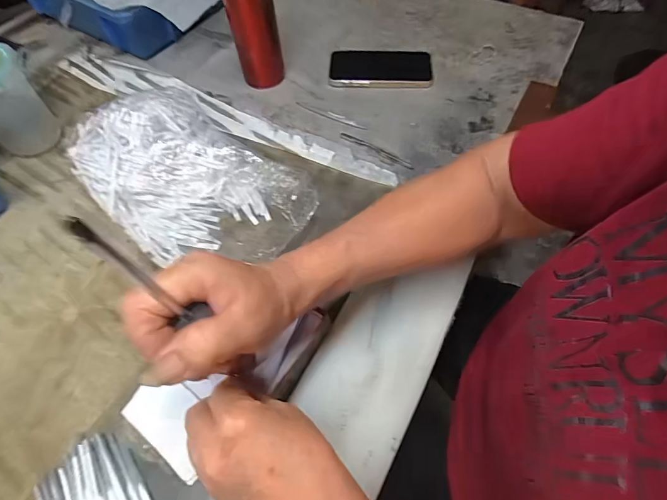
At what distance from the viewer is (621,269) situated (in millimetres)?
205

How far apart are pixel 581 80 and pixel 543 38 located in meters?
1.196

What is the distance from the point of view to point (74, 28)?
2.091ft

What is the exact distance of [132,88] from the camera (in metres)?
0.569

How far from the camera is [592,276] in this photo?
221 millimetres

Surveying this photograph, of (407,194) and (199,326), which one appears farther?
(407,194)

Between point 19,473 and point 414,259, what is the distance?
13.85 inches

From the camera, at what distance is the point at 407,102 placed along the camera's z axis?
20.72 inches

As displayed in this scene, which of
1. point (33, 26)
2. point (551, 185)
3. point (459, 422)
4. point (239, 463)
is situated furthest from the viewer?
point (33, 26)

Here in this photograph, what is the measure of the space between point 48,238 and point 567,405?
0.501 meters

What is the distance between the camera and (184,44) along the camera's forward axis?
606 mm

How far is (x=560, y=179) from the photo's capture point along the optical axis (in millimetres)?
243

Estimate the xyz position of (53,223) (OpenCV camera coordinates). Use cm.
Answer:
(-30.9, -2.9, 44.5)

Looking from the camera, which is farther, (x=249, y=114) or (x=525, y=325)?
(x=249, y=114)

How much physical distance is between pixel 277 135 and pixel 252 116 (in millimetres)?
50

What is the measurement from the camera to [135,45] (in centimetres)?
58.7

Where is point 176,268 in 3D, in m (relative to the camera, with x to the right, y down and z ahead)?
(-0.078, 0.009, 0.199)

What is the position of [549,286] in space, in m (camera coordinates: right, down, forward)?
(0.143, 0.024, 0.252)

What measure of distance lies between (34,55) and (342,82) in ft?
1.548

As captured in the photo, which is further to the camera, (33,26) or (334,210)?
(33,26)

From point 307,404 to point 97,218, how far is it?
320 millimetres

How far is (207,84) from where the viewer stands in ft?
1.851

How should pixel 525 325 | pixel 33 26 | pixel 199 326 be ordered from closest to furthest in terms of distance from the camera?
1. pixel 199 326
2. pixel 525 325
3. pixel 33 26
